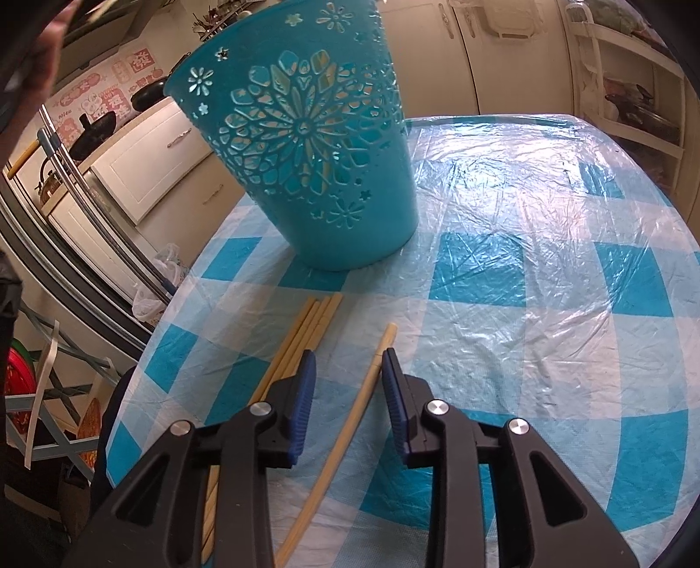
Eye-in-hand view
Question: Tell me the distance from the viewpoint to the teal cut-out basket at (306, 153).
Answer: The depth is 11.2cm.

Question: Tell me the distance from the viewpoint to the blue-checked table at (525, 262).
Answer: The depth is 13.4cm.

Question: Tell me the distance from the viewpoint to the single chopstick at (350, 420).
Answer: The depth is 11.7cm.

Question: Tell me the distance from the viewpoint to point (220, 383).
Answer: The depth is 15.7cm.

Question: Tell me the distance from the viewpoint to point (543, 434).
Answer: The depth is 7.8cm.

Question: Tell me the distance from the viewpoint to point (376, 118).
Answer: The depth is 11.0cm.

